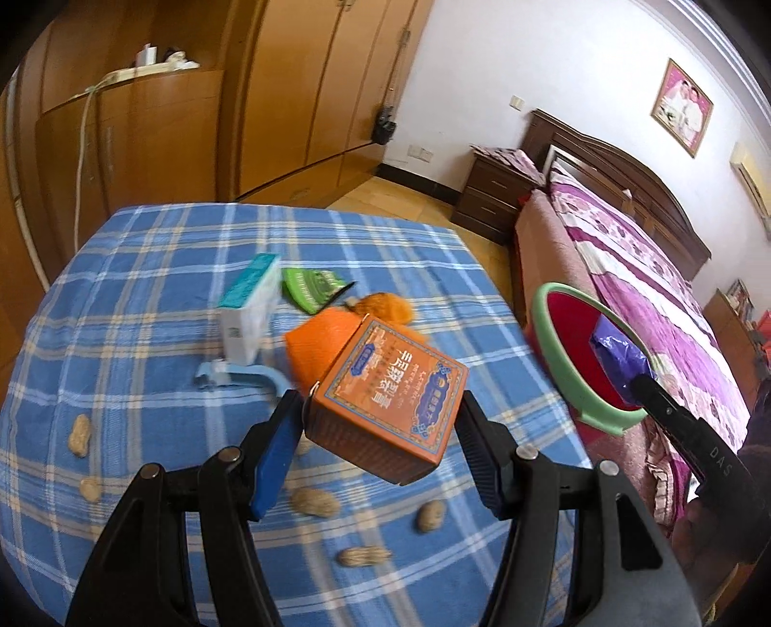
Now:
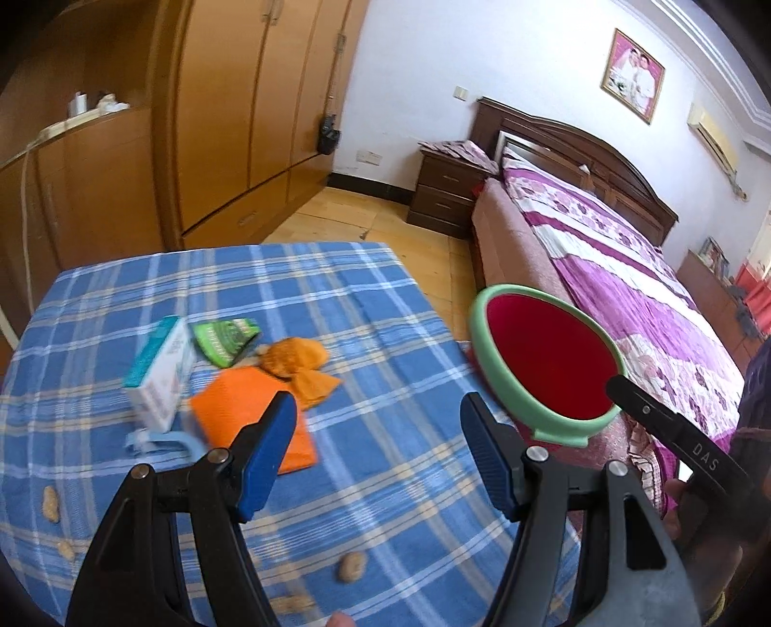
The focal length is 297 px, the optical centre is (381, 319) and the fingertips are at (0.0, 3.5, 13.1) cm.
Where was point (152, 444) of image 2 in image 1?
[228, 376]
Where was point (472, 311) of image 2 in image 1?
[535, 300]
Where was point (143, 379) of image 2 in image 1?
[245, 301]
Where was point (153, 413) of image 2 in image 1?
[244, 341]
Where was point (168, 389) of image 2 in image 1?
[258, 322]
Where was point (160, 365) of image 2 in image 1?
[259, 294]
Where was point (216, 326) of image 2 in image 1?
[304, 273]
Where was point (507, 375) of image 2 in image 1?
[565, 359]
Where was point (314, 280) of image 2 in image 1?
[393, 250]
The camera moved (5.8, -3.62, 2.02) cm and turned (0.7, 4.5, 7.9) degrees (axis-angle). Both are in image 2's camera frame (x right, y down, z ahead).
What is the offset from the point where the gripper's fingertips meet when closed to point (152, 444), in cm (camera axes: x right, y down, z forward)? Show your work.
Match in image 1: (228, 376)
Lens distortion: too large to triangulate
Depth ≈ 16.1 cm
Right of the camera ≈ -17.5 cm
Down from the camera ≈ 9.6 cm
From the fingertips = (right, down, depth) − fingertips = (-17.5, 9.6, 16.1) − (0.0, 3.5, 13.1) = (-17.5, 6.1, 3.0) cm
Would closing now pinch that exact spot? no
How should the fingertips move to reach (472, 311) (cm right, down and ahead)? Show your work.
Match in image 1: (535, 300)
Lens distortion: too large to triangulate
Depth ≈ 34.2 cm
Right of the camera ≈ 10.8 cm
Down from the camera ≈ -0.9 cm
From the fingertips = (right, down, depth) − fingertips = (10.8, -0.9, 34.2) − (0.0, 3.5, 13.1) = (10.8, -4.4, 21.1) cm
Would closing now pinch that exact spot? no
